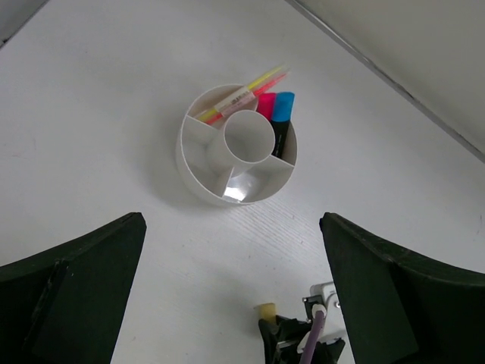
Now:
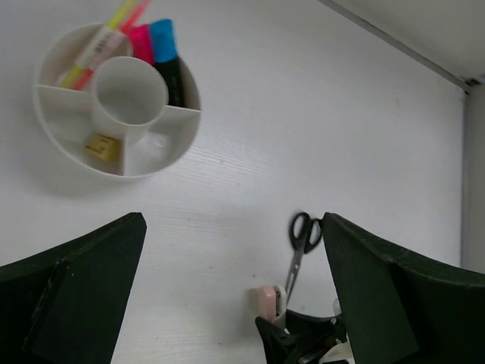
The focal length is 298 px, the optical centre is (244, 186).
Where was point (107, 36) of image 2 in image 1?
[244, 94]
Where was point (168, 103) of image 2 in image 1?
[271, 153]
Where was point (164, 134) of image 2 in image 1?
[256, 177]
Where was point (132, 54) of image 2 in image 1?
[257, 111]
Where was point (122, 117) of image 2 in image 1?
[232, 153]
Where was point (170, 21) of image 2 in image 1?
[293, 94]
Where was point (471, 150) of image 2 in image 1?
out of view
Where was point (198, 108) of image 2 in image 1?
[293, 163]
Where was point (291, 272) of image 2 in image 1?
hidden
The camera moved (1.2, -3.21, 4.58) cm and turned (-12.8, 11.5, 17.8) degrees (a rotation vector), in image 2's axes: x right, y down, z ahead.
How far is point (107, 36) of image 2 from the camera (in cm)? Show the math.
In image 1: (244, 94)
Lens distortion: small
Without the rotation = (244, 94) rotated by (12.8, -11.5, -17.8) degrees = (137, 26)
Disparity in x = 137 − 107 = 30 px
Pixels from centre = 137 − 244 = -107 px
Depth = (focal length × move right − pixels from centre × move ahead) ÷ disparity = (298 × 1.2 − (-107) × 4.58) ÷ 30 = (357.6 − (-490.06)) ÷ 30 = 847.66 ÷ 30 = 28.3 cm
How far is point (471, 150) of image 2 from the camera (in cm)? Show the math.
In image 1: out of view, so can't triangulate
Estimated depth ≈ 77.8 cm
